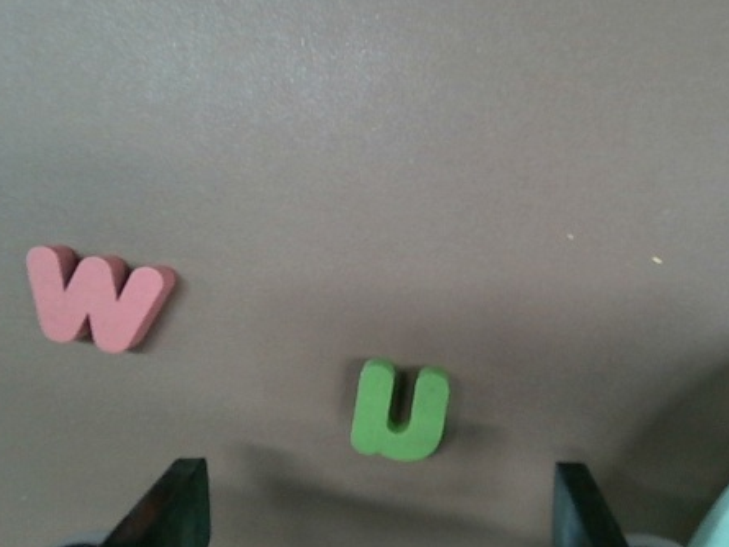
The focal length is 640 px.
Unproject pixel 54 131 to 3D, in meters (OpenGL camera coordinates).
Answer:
(-0.082, 0.038, -0.175)

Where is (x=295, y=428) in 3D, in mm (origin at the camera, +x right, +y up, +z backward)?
(-18, -42, -176)

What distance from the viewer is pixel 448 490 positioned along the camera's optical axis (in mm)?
173

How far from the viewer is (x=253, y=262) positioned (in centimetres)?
17.2

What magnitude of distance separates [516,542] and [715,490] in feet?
0.180

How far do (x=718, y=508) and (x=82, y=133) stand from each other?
184mm

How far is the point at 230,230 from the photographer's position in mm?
172

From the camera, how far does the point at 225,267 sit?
17.3 centimetres

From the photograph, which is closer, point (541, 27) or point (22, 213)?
point (541, 27)

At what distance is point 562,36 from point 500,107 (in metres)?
0.024

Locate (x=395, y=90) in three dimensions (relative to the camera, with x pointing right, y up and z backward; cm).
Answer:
(0.8, 4.7, -16.3)

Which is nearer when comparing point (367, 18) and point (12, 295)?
point (367, 18)

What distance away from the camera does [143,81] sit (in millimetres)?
171

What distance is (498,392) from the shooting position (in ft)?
0.550

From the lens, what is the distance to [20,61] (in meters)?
0.174

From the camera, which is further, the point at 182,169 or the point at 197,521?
the point at 182,169

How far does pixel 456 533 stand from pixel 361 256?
0.080 metres

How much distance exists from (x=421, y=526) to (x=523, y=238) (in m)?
0.083

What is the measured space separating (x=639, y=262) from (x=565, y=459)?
56 mm

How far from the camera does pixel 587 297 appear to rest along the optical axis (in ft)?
0.531

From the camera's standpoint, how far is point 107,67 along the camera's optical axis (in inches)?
6.75
